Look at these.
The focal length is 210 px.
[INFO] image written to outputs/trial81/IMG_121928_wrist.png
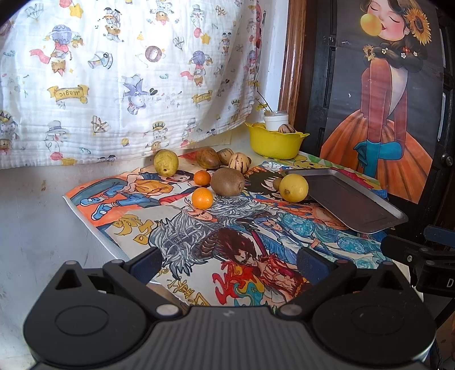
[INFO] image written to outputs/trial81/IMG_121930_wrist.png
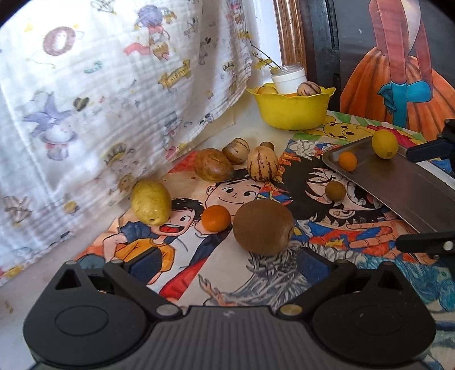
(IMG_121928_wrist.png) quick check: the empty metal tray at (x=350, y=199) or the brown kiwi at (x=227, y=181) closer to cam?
the brown kiwi
